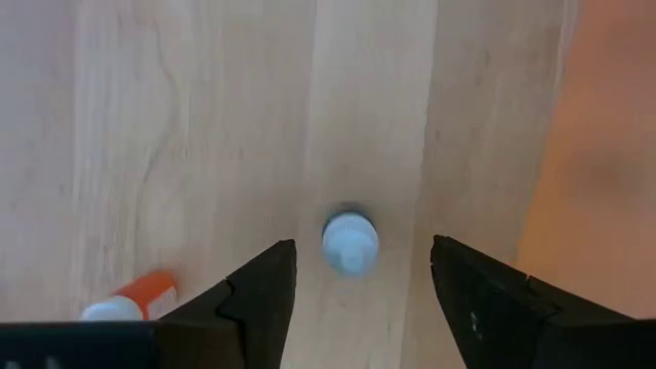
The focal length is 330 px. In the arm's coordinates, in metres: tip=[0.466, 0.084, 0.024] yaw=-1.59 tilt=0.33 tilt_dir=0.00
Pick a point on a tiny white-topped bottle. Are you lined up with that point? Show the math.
Tiny white-topped bottle: at (350, 247)
Going straight down, the gripper lands at: (361, 246)
Offset right in the picture ≈ -0.005 m
Offset up in the picture ≈ 0.002 m
Picture right, in the arm's axes = (cos(yaw), sin(yaw)) = (cos(-1.59), sin(-1.59)) = (-0.019, -1.000)
Picture up, in the arm's axes = (-sin(yaw), cos(yaw)) = (1.000, -0.019)
Move = offset right * picture right + offset up * picture up = -0.005 * (-0.019, -1.000) + 0.002 * (1.000, -0.019) = (0.002, 0.005) m
Goal = tip + move = (0.466, 0.084) + (0.002, 0.005) = (0.468, 0.089) m
Length of the move = sqrt(0.002^2 + 0.005^2) = 0.005 m
Lined up (within 0.02 m)? 0.005 < 0.02, so yes
